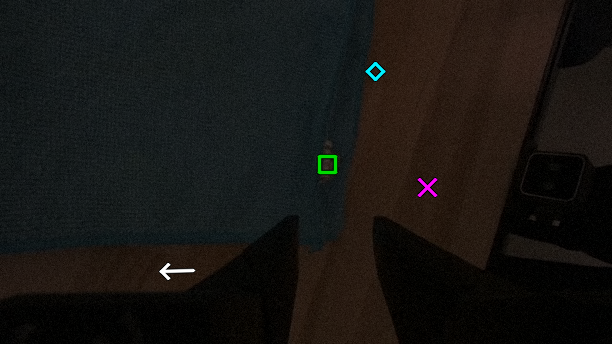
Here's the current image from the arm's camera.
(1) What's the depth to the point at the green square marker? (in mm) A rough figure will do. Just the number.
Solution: 195
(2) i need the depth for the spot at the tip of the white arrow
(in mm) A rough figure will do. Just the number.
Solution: 156
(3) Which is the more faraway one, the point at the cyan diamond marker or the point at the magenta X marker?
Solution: point at the magenta X marker
